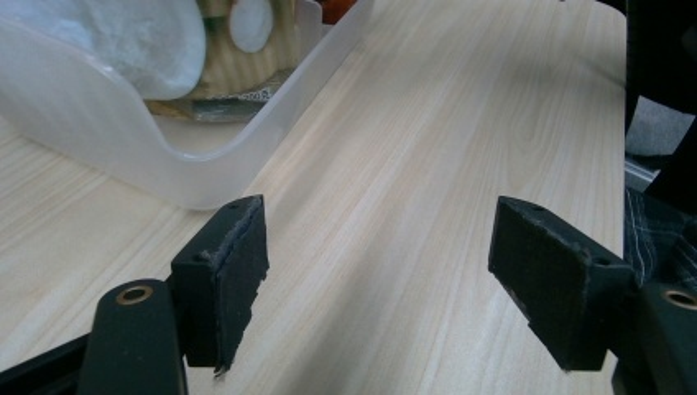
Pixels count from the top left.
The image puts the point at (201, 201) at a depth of 0.164 m.
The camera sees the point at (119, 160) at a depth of 0.154 m.
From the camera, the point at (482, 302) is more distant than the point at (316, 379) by 0.031 m.
